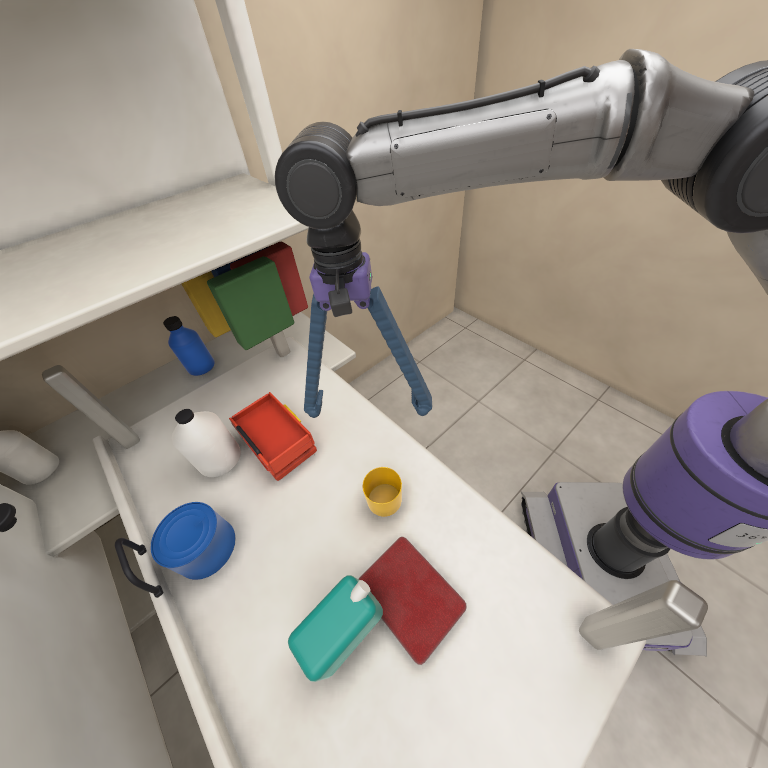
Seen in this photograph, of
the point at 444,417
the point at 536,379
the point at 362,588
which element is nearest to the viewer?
the point at 362,588

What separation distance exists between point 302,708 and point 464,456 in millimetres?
1383

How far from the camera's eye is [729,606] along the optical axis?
4.441 feet

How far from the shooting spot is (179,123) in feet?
3.252

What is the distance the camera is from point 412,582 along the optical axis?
29.14 inches

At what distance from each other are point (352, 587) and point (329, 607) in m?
0.052

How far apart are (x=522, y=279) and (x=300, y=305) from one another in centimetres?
160.0

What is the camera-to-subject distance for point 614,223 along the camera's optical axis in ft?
5.358

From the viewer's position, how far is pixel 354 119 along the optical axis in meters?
1.388

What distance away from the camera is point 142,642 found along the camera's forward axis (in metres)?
1.412

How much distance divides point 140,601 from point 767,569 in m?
2.529

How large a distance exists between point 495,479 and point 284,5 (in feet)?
6.600

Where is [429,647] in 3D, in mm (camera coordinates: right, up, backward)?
(88, -512, -666)

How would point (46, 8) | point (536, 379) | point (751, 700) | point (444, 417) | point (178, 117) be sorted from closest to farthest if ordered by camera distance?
point (46, 8) < point (178, 117) < point (751, 700) < point (444, 417) < point (536, 379)

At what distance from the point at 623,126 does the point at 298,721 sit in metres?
0.974

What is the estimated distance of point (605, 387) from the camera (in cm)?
211.7

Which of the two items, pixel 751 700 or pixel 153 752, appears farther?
pixel 751 700

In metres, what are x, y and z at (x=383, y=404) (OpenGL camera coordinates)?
(-0.003, -0.129, -2.152)

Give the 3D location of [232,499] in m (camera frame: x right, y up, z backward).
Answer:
(-0.410, -0.312, -0.926)

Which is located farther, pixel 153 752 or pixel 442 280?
pixel 442 280

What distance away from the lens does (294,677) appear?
0.670 m

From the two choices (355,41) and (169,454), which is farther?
(355,41)

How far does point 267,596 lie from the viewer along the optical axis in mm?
767
